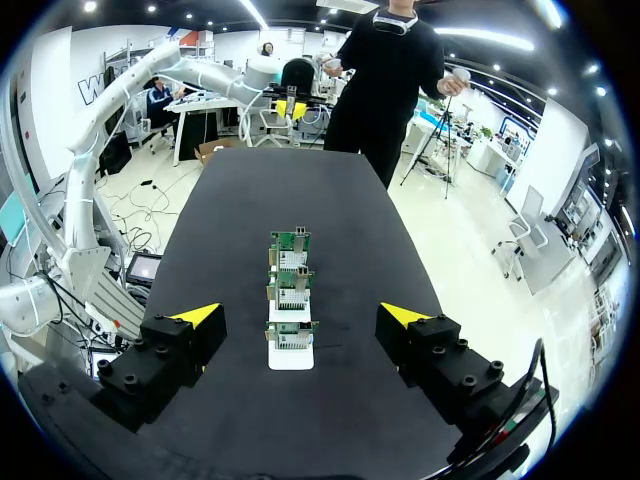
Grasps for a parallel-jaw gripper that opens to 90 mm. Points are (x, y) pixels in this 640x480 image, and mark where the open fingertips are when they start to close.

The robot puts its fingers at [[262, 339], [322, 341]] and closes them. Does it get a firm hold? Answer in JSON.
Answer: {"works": false, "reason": "slips"}

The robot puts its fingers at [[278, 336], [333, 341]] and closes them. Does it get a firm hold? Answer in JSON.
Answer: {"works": false, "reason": "slips"}

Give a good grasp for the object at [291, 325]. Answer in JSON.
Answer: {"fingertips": [[265, 325], [319, 332]]}

